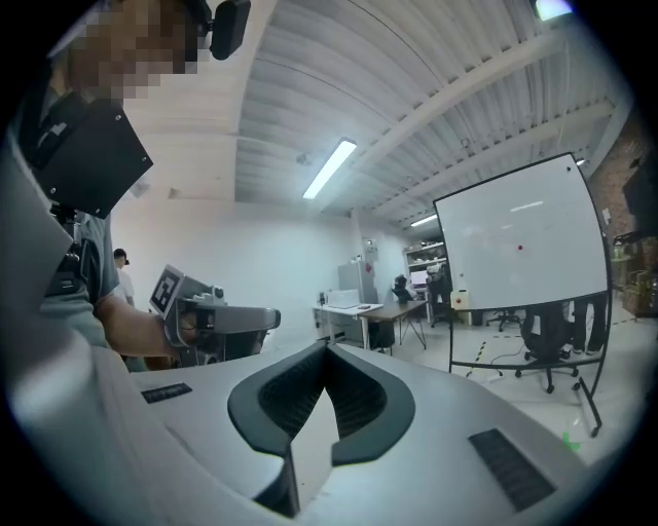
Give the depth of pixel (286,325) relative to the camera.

2869mm

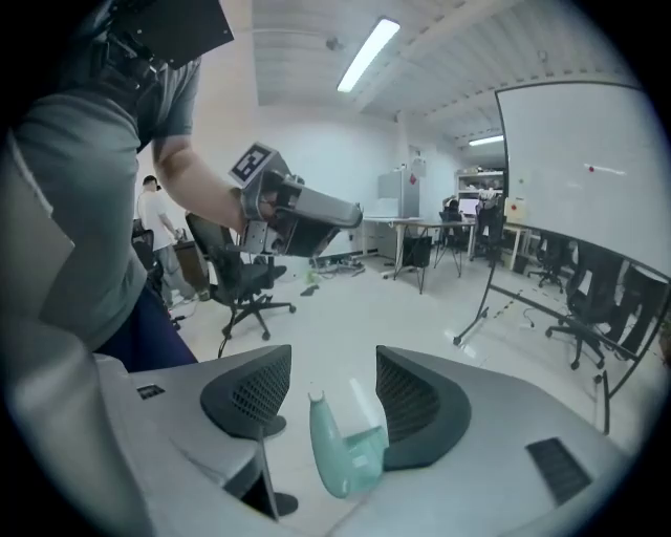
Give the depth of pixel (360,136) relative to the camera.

2721mm

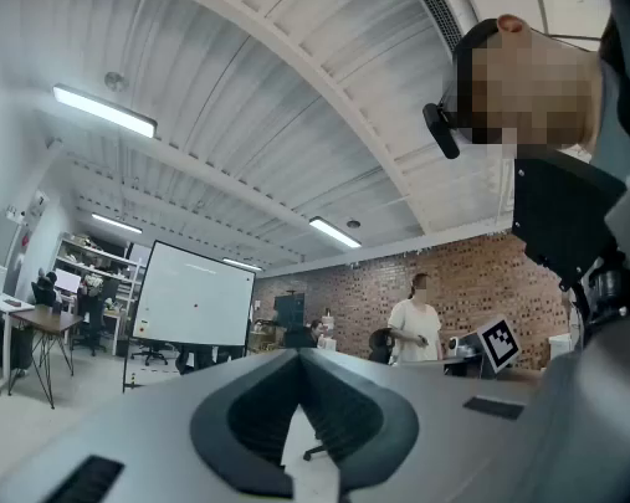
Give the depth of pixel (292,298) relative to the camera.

4414mm

